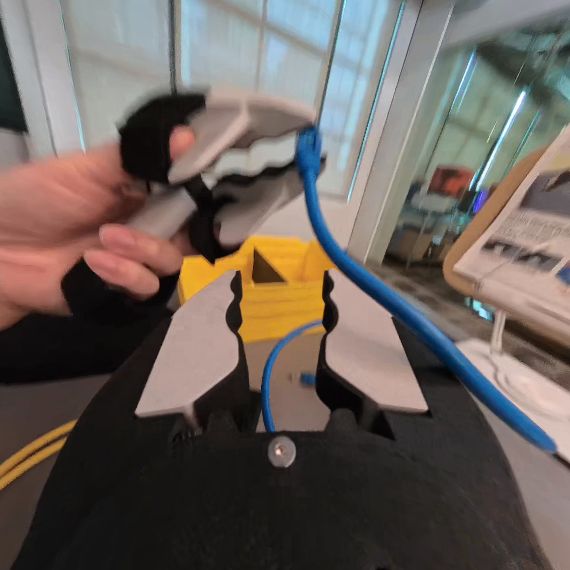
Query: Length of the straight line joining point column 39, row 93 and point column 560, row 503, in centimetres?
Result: About 303.5cm.
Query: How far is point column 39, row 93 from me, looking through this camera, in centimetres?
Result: The camera is 175.6cm from point column 39, row 93.
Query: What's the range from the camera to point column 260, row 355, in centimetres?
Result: The camera is 33.6cm from point column 260, row 355.
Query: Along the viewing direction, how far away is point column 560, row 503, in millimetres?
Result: About 233mm from the camera.
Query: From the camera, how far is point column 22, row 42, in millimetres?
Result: 1635mm from the camera.
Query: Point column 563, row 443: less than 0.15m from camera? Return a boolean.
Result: false
